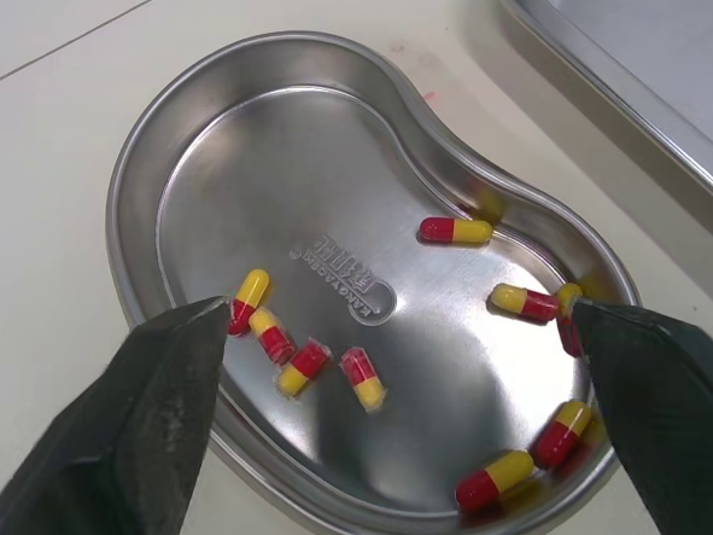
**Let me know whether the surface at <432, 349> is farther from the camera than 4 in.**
Yes.

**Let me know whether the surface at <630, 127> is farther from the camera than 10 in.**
No.

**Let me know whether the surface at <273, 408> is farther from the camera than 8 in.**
No.

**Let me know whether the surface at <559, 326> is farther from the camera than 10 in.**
No.

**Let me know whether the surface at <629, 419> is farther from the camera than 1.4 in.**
Yes.

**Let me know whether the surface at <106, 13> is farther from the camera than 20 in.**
No.

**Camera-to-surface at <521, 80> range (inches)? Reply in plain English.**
7.0 in.

